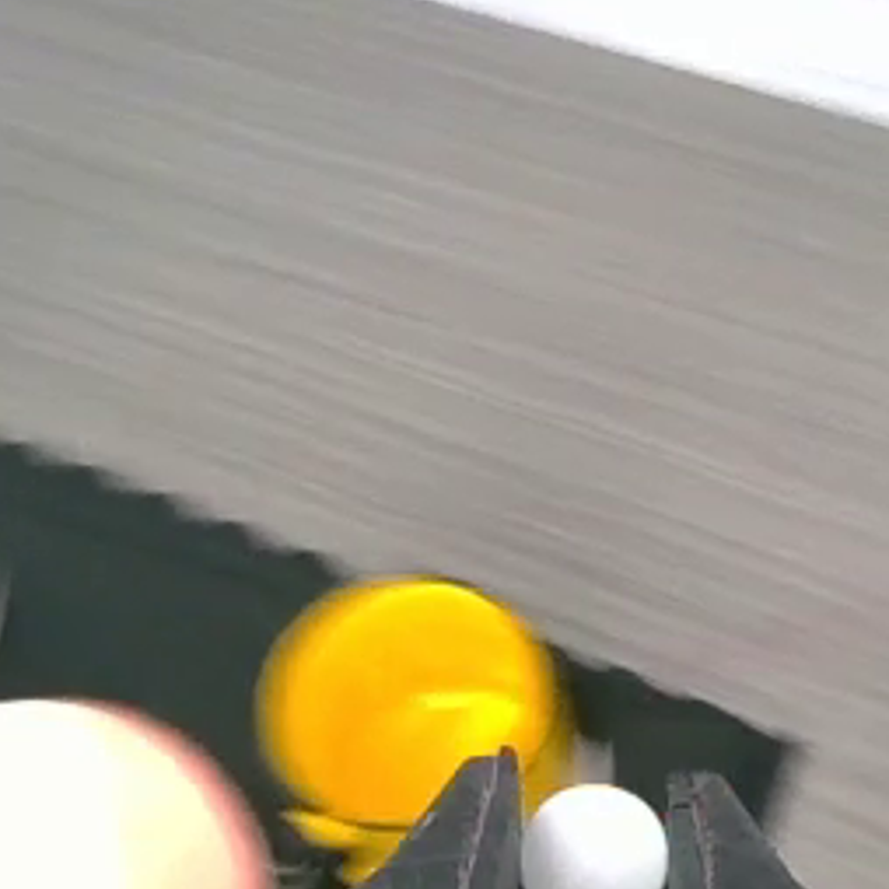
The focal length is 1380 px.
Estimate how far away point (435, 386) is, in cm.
59.6
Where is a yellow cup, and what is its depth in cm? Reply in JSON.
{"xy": [400, 680], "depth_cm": 48.9}
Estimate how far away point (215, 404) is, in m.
0.604
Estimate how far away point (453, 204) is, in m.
0.642
